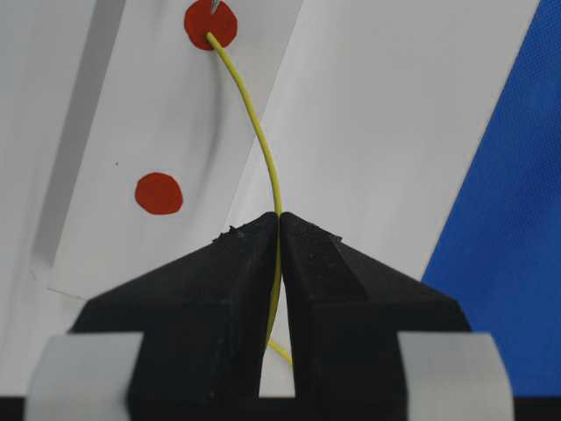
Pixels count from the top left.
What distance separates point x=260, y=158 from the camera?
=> 8.6 inches
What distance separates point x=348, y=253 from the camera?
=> 4.5 inches
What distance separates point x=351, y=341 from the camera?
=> 2.8 inches
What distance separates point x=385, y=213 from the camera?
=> 9.0 inches
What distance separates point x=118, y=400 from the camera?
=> 2.4 inches
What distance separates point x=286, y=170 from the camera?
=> 8.7 inches
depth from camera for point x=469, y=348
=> 2.7 inches
